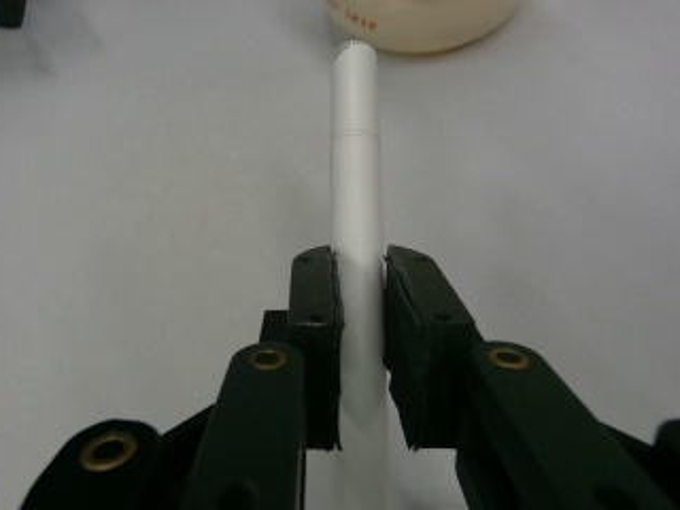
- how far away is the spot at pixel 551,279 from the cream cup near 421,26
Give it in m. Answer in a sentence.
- The distance from the cream cup near 421,26 to the spot at pixel 551,279 is 0.124m.
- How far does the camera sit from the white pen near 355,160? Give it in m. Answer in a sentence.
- The white pen near 355,160 sits 0.098m from the camera.
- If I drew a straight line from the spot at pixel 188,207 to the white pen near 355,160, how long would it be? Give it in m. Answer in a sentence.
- Measured in 3D, the distance from the spot at pixel 188,207 to the white pen near 355,160 is 0.121m.
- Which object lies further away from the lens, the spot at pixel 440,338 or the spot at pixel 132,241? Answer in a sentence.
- Of the pair the spot at pixel 440,338 and the spot at pixel 132,241, the one farther out is the spot at pixel 132,241.
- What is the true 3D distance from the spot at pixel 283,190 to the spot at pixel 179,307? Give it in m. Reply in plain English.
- Straight-line distance, the spot at pixel 283,190 to the spot at pixel 179,307: 0.065m.
